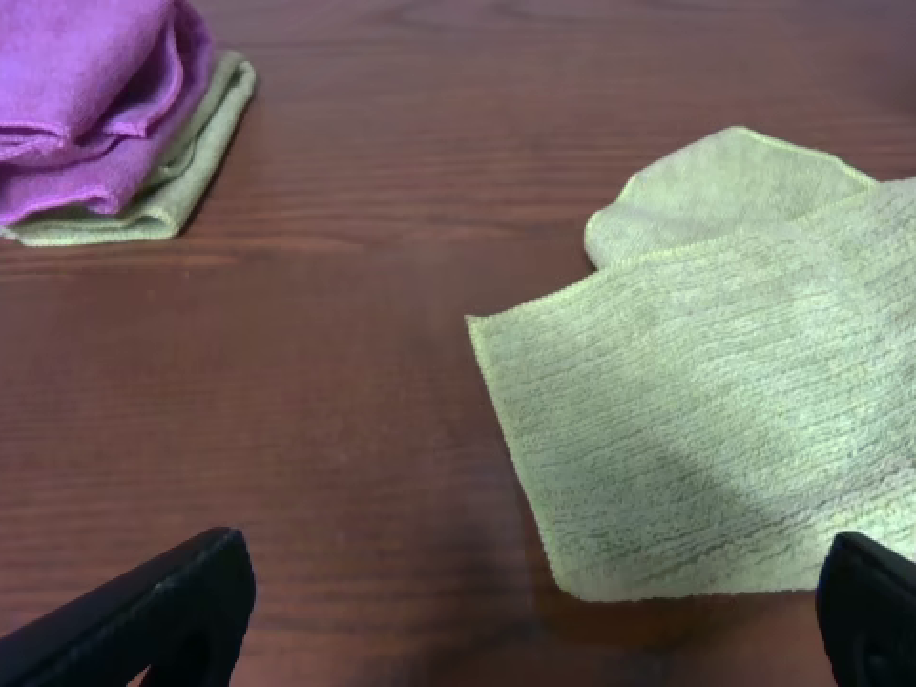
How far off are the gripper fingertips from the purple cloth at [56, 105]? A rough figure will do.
0.29 m.
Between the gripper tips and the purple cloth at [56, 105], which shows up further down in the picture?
The gripper tips.
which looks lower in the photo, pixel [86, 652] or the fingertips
Pixel [86, 652].
